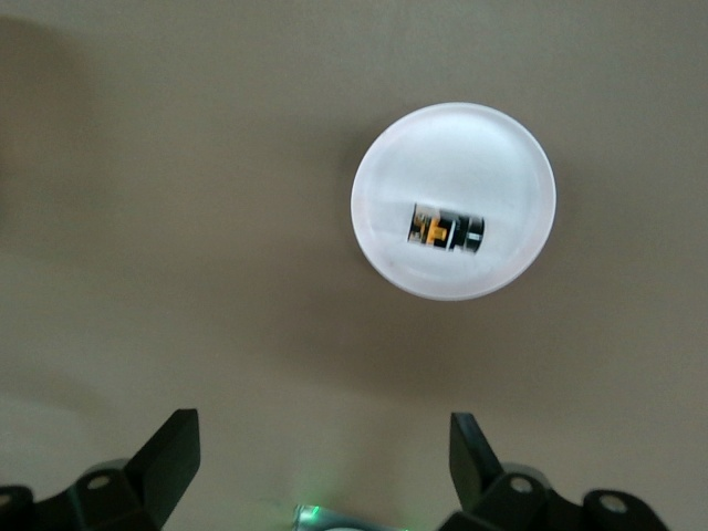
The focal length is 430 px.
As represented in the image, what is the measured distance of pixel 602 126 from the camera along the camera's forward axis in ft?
1.17

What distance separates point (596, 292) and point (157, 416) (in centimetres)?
56.4

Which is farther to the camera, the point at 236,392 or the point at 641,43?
the point at 236,392

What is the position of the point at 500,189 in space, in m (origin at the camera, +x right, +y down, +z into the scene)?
(0.129, -0.070, 0.384)

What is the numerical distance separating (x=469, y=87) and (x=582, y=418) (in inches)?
14.55

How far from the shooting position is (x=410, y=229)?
406 millimetres

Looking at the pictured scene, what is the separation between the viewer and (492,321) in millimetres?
442

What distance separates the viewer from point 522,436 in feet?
1.61

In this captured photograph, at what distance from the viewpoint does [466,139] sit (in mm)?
372

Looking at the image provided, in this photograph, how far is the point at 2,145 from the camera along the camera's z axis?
1.510 ft

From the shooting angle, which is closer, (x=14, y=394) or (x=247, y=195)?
(x=247, y=195)

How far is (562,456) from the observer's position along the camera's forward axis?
492mm

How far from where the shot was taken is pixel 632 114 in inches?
13.69

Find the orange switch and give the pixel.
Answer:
(441, 232)

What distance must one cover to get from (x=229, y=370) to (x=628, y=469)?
0.48 meters

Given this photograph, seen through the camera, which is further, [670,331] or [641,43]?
[670,331]

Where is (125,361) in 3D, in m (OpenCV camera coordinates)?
(-0.301, 0.122, 0.553)

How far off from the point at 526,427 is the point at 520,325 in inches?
5.27
